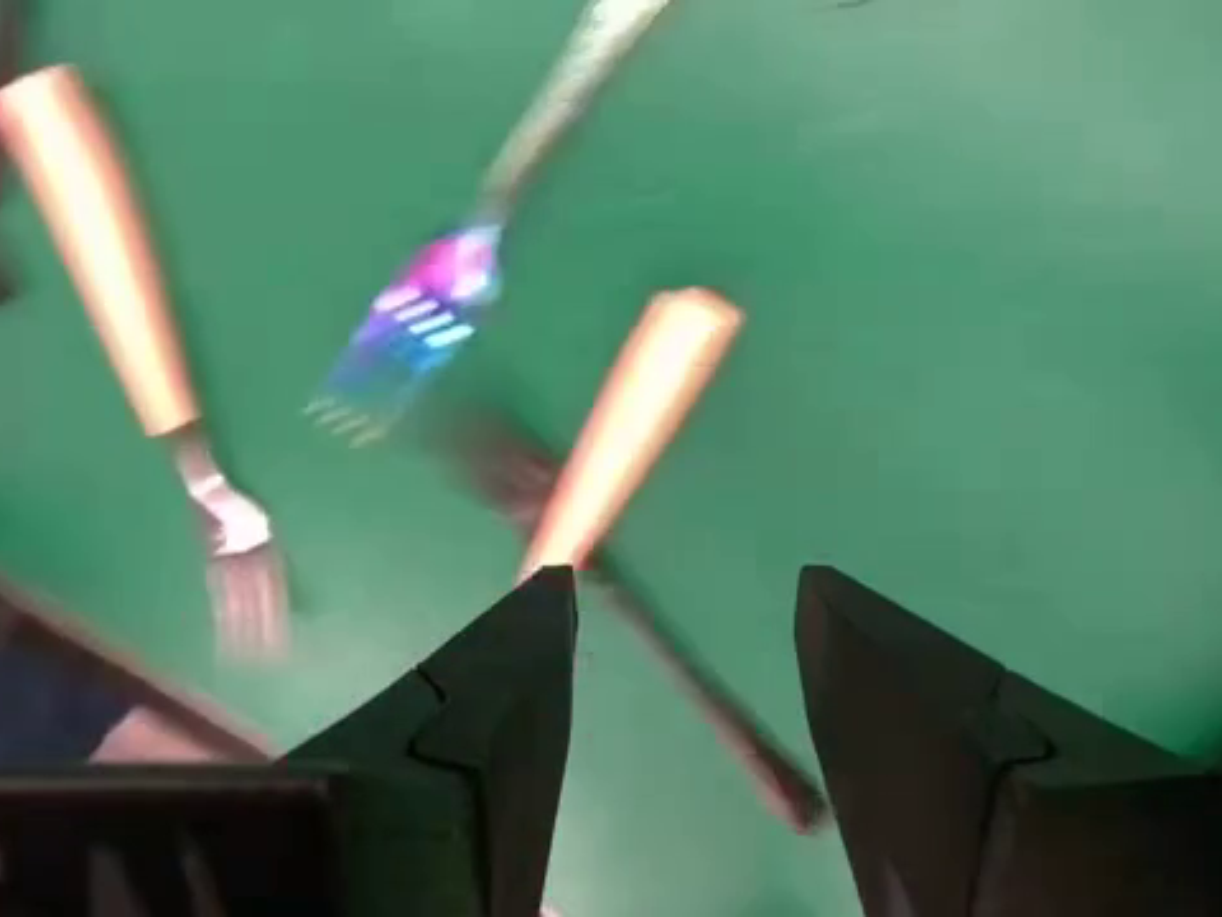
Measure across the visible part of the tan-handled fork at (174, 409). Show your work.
True size ≈ 21.0 cm
Endpoints: (28, 77), (279, 648)
Size in pixels = √((279 - 28)² + (648 - 77)²) = 624 px
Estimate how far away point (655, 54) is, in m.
0.23
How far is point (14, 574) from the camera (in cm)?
33.2
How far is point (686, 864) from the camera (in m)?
0.34
